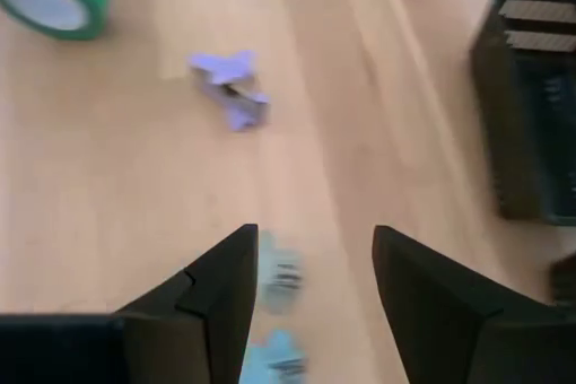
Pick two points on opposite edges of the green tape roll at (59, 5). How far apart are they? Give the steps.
Actual size ≈ 6.0 cm
Opposite edges: (3, 8), (106, 8)
Size in pixels = 106 − 3 = 103 px
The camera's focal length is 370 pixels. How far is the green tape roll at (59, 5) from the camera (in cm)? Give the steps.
Depth = focal length × actual size ÷ size in pixels = 370 × 6.0 ÷ 103 = 21.6 cm
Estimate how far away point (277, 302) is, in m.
0.206
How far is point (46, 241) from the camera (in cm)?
20.4
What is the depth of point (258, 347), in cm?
19.6
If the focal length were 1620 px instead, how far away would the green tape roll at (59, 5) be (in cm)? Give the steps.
Depth = focal length × actual size ÷ size in pixels = 1620 × 6.0 ÷ 103 = 94.4 cm
